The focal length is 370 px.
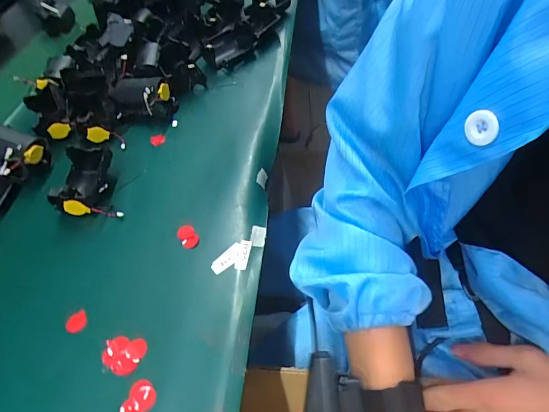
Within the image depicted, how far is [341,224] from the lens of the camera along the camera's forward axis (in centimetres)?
31.1

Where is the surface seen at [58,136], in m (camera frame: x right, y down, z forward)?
(-0.269, -0.087, 0.462)

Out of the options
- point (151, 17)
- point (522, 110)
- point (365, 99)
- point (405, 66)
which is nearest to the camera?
point (522, 110)

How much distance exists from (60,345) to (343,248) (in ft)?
0.783

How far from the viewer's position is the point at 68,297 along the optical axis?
0.318m

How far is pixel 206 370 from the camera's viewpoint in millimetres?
268

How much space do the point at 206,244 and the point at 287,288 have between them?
8.71 inches

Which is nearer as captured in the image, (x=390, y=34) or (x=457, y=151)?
(x=457, y=151)

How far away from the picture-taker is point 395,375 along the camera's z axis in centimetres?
28.3

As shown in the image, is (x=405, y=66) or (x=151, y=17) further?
(x=151, y=17)

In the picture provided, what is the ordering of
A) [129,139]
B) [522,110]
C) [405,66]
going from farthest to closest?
1. [129,139]
2. [405,66]
3. [522,110]

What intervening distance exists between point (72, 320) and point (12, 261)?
10.0 cm

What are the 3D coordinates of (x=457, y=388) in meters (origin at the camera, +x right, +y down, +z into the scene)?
(0.158, 0.157, 0.313)

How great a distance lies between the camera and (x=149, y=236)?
35.6 cm

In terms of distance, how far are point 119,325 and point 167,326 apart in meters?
0.040

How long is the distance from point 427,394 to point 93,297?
0.304m

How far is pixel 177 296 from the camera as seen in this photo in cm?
31.2

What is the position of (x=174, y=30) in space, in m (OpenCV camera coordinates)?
(-0.150, -0.264, 0.559)

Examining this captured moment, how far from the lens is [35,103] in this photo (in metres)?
0.470

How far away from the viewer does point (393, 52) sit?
0.885 feet

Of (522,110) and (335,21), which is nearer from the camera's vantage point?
(522,110)

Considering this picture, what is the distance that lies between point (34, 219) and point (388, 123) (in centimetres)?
35.6

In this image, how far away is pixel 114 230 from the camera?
364mm
